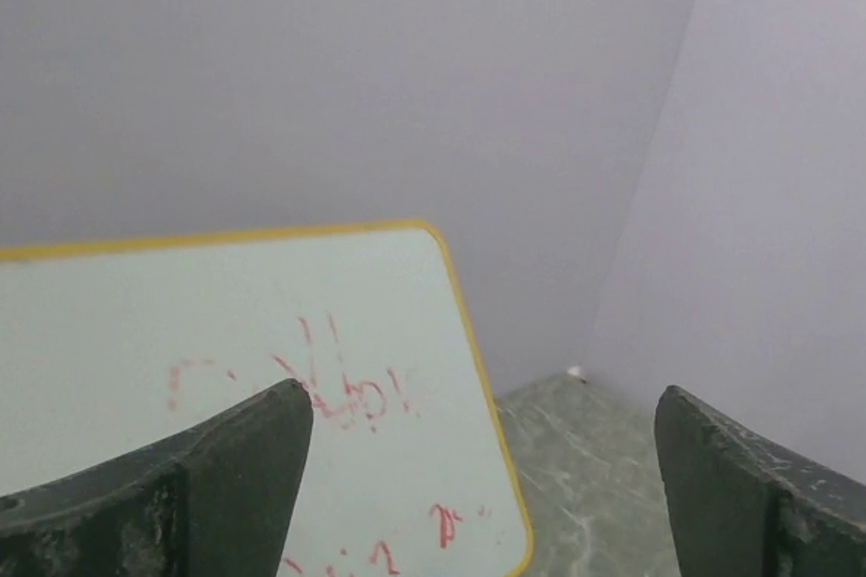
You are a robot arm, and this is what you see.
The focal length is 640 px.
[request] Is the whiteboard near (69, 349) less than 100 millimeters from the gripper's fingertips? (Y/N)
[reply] N.
